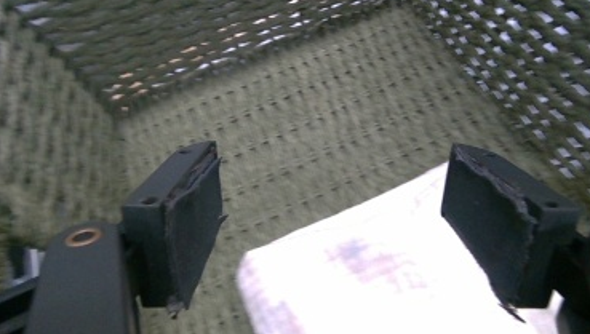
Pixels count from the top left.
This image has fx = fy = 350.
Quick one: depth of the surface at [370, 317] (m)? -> 0.160 m
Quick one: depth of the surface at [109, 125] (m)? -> 0.258 m
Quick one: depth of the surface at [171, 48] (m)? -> 0.257 m
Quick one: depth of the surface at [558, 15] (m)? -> 0.159 m
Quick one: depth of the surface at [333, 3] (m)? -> 0.274 m
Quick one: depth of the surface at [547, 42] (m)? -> 0.171 m
